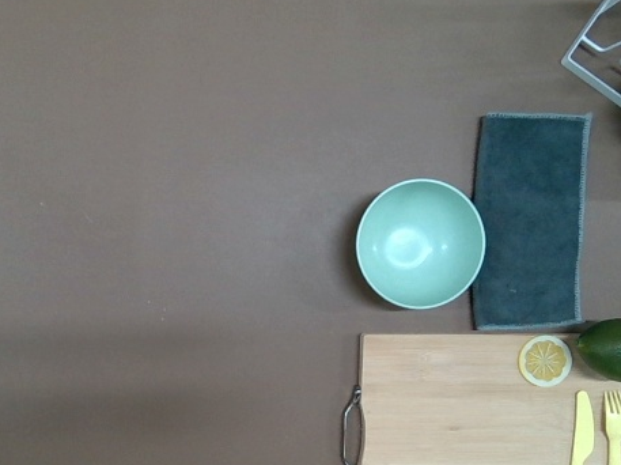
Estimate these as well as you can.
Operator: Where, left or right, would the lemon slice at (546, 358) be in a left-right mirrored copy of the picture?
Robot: Left.
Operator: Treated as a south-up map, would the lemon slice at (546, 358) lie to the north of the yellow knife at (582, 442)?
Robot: No.
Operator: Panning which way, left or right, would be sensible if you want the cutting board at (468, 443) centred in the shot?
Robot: Right.
